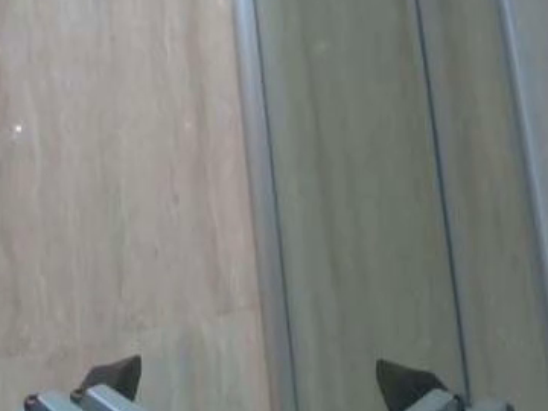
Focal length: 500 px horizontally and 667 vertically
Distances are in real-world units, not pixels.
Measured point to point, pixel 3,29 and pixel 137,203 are 0.281m apart.
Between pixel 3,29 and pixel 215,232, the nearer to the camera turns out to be pixel 3,29.
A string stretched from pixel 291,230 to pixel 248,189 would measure 0.101m.
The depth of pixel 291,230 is 0.856m.
